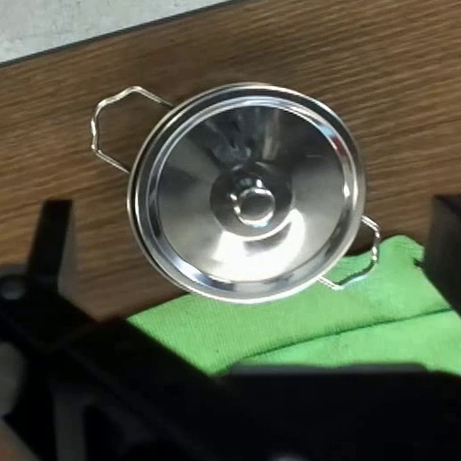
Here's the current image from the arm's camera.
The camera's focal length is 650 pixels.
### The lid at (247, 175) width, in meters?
Roughly 0.095 meters.

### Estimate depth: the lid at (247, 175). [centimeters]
Maybe 26.8 centimeters.

